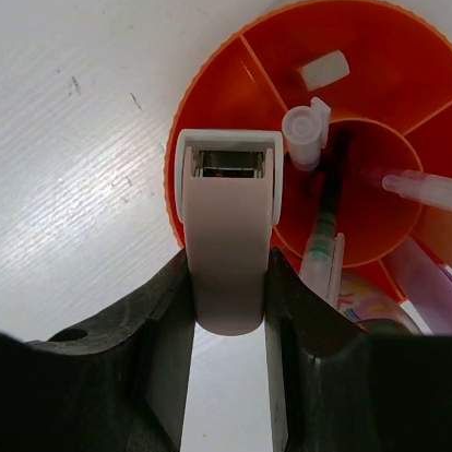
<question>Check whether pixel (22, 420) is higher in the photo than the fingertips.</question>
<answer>no</answer>
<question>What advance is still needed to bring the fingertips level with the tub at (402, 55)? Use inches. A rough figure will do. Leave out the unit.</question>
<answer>4</answer>
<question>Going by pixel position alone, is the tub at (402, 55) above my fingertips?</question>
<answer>yes</answer>
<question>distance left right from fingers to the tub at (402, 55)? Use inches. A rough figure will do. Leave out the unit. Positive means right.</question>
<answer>3</answer>
